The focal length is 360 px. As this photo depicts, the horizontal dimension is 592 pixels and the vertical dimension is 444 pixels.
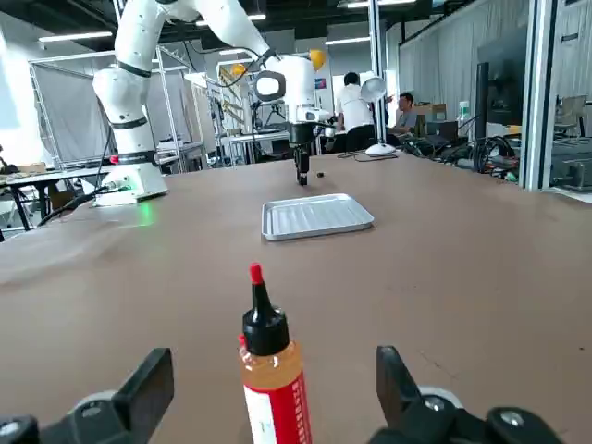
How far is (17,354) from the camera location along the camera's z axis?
35.7 cm

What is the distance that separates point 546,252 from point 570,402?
0.892ft

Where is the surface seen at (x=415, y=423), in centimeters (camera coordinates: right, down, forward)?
(2.9, 4.9, 8.8)

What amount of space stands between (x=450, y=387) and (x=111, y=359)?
293mm

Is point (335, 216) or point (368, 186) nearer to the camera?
point (335, 216)

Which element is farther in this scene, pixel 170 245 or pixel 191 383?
pixel 170 245

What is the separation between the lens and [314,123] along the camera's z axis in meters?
0.938

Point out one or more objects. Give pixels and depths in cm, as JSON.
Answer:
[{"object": "oil bottle", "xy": [271, 371], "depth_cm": 17.4}]

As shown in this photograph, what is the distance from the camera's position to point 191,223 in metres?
0.795

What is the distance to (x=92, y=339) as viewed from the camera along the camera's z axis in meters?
0.369

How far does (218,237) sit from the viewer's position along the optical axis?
0.670m

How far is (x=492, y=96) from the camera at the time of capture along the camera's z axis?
1.377 m

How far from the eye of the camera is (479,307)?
345mm

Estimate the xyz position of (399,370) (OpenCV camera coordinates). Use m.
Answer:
(0.033, 0.048, 0.116)

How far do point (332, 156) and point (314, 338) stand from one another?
1486mm

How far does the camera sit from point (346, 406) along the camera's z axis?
0.811 ft

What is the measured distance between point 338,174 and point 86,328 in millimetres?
956

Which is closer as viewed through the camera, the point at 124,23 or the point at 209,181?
the point at 124,23
